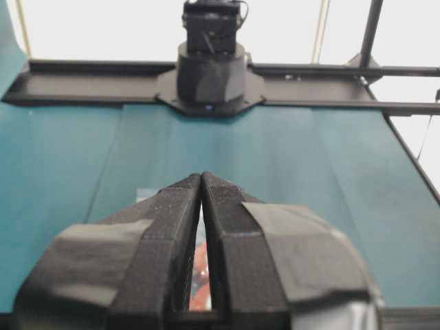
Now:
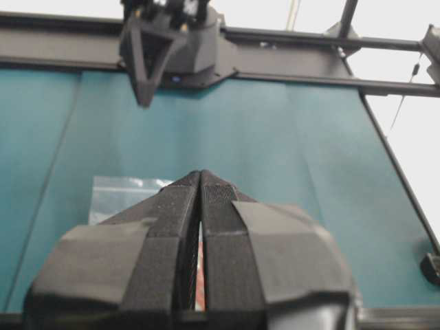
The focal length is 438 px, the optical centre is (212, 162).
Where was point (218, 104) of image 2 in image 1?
[249, 128]
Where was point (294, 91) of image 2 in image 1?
[320, 114]
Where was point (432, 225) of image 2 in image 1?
out of view
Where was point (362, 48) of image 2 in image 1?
[384, 76]
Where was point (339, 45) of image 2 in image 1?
[361, 74]
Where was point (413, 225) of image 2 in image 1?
out of view
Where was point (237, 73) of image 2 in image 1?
[265, 100]
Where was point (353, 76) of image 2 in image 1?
[376, 100]
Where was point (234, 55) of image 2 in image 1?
[261, 86]
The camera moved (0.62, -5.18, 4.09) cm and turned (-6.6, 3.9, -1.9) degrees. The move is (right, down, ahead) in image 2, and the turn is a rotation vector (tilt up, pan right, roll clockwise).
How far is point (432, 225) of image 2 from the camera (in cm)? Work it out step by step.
Same point in image 1: out of view, so can't triangulate
Depth ≈ 56.1 cm
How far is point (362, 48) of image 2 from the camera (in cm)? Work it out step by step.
Same point in image 1: (384, 76)
Lens distortion: small
Without the rotation = (384, 76) rotated by (6.6, -3.9, 1.9) degrees = (358, 30)
Disparity in y = 30 - 48 = -18 px
Pixels from centre = 30 - 162 = -132 px
Depth = (focal length · move down - pixels from centre · move ahead) / disparity = (438 · (-5.18) - (-132) · 4.09) / (-18) = (-2268.84 - (-539.88)) / (-18) = -1728.96 / (-18) = 96.1 cm
